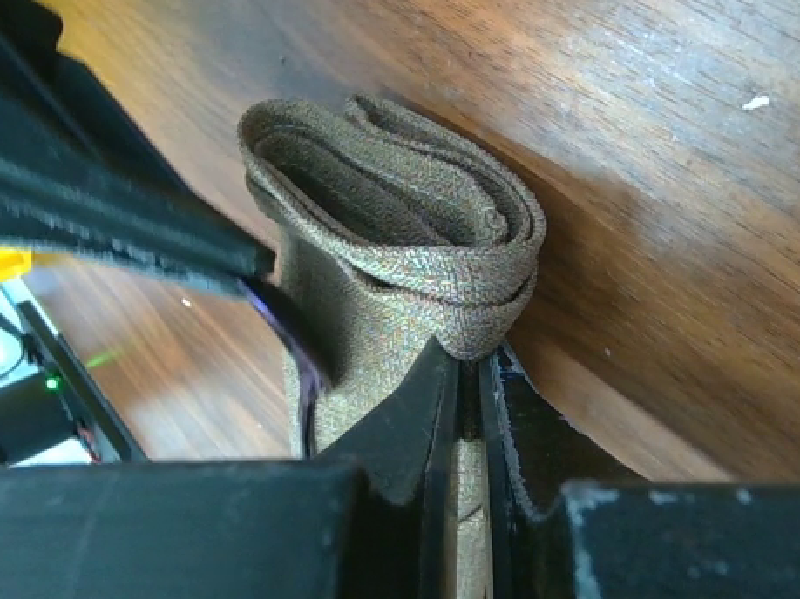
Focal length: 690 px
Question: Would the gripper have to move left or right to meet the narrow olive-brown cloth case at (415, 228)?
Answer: left

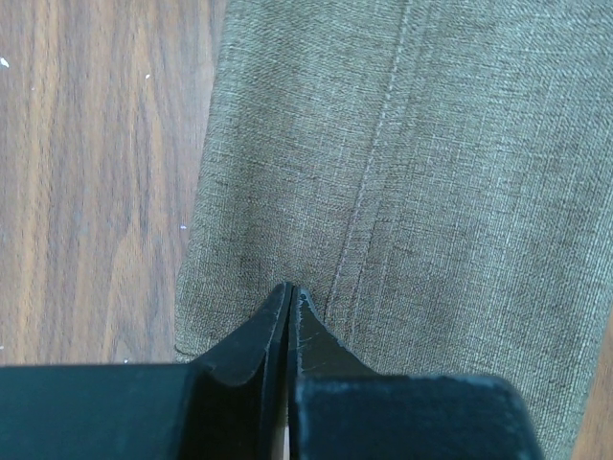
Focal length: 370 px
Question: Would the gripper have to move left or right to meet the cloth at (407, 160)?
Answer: right

